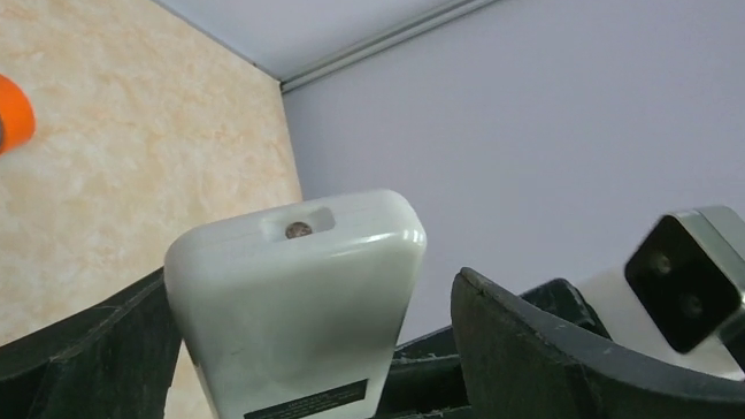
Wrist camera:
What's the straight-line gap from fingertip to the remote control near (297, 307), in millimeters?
41mm away.
